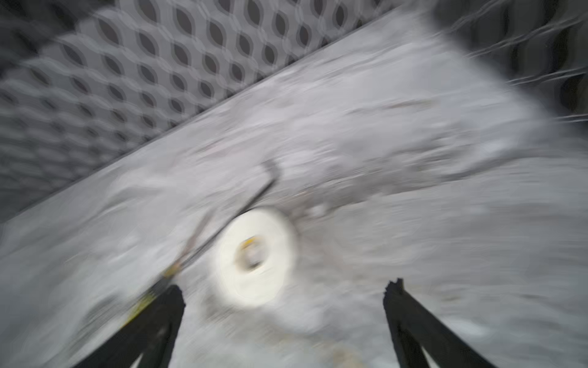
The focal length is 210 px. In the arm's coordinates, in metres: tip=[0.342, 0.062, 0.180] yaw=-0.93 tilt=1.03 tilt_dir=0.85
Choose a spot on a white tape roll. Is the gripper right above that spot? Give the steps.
White tape roll: at (254, 253)
Spot straight below the gripper: (330, 302)
Error right in the image ≈ -0.097 m
Error up in the image ≈ 0.055 m
Image right, in the arm's axes = (cos(yaw), sin(yaw)) = (cos(-0.93), sin(-0.93)) = (0.598, -0.802)
Image up, in the arm's axes = (-sin(yaw), cos(yaw)) = (0.802, 0.598)
Move = error right · image right + error up · image up = -0.097 · (0.598, -0.802) + 0.055 · (0.802, 0.598) = (-0.014, 0.111) m
Target = tip + move = (0.342, 0.062) + (-0.014, 0.111) = (0.328, 0.173) m
Distance to move = √((-0.014)² + 0.111²) = 0.112 m
Lined up (within 0.02 m)? 0.112 ≥ 0.02, so no
